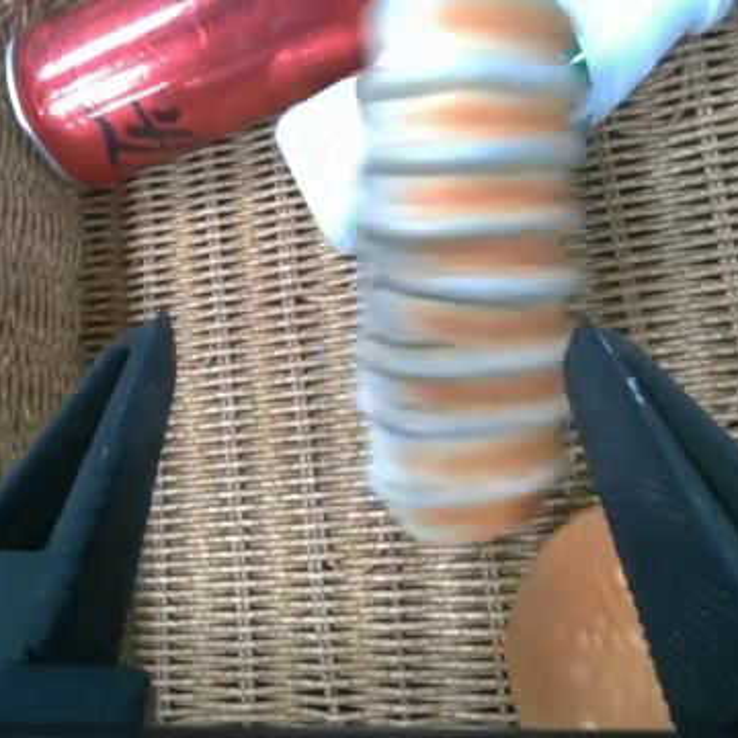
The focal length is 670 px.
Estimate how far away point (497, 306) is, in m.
0.175
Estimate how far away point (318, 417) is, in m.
0.242
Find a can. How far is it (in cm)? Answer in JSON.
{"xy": [144, 78], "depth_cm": 22.4}
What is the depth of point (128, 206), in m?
0.275
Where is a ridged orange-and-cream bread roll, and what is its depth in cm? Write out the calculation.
Location: (472, 85)
Endpoints: (360, 269), (580, 272)
Size in pixels = sqrt((580 - 360)^2 + (272 - 269)^2) = 220 px
True size: about 6.0 cm
Distance from the camera = focal length * true size / size in pixels = 670 * 6.0 / 220 = 18.3 cm
